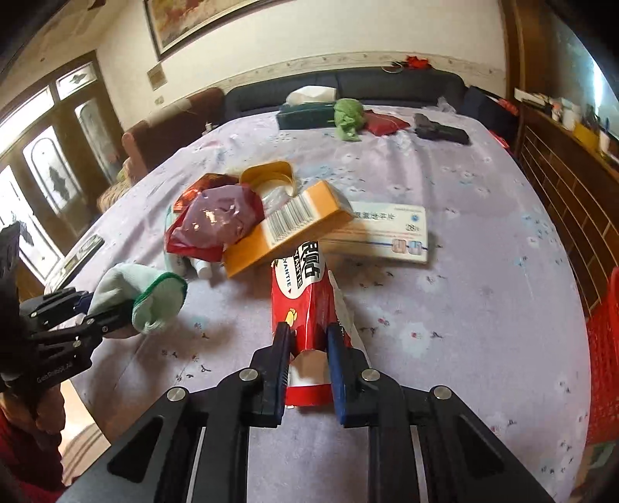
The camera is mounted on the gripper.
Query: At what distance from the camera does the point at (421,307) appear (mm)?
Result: 165 mm
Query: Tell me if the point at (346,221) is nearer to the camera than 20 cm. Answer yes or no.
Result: yes
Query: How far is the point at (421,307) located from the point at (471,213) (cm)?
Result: 14.9 cm
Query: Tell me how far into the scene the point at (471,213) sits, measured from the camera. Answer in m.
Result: 0.221 m
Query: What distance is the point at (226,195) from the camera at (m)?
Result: 0.158 m
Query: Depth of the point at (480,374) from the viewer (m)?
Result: 0.118 m
